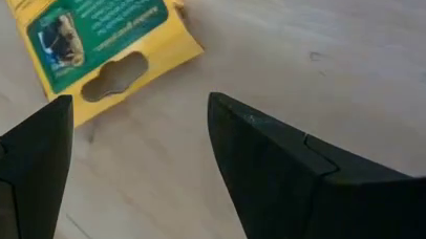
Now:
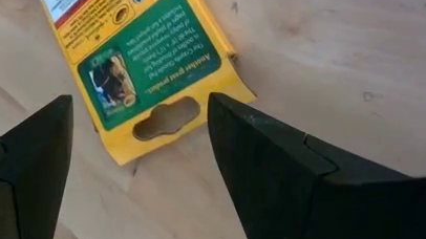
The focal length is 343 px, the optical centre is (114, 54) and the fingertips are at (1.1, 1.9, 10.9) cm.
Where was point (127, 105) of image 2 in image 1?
[76, 65]
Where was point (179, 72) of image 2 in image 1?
[127, 27]
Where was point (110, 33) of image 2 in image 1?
out of view
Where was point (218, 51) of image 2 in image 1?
[165, 3]
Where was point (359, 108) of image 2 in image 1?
[306, 68]
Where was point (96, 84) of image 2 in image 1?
[44, 45]
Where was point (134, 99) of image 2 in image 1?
[83, 58]
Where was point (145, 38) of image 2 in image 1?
out of view
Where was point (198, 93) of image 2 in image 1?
[146, 48]
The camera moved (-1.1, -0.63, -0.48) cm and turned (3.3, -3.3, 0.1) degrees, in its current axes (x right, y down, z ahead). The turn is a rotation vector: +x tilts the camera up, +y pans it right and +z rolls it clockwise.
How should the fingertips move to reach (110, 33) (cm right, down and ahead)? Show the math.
Match in image 1: out of view, so can't triangulate
Depth ≈ 14.4 cm
Right of the camera = (x - centre x) × depth / focal length = (110 - 114) × 14.4 / 343 = -0.2 cm
Down from the camera = (y - centre y) × depth / focal length = (33 - 54) × 14.4 / 343 = -0.9 cm
Offset = (right, down, depth) - fingertips = (-0.2, -0.9, 14.4) - (1.1, 1.9, 10.9) = (-1.3, -2.8, 3.5) cm
Is that point where the fingertips would close? no
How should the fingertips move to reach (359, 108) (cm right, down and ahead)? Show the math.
Match in image 1: (306, 68)
Lens distortion: small, but the point shifts too little to triangulate reliably
Depth ≈ 10.0 cm
Right of the camera = (x - centre x) × depth / focal length = (359 - 114) × 10.0 / 343 = 7.1 cm
Down from the camera = (y - centre y) × depth / focal length = (108 - 54) × 10.0 / 343 = 1.6 cm
Offset = (right, down, depth) - fingertips = (7.1, 1.6, 10.0) - (1.1, 1.9, 10.9) = (6.0, -0.3, -0.9) cm
Is that point where the fingertips would close? no
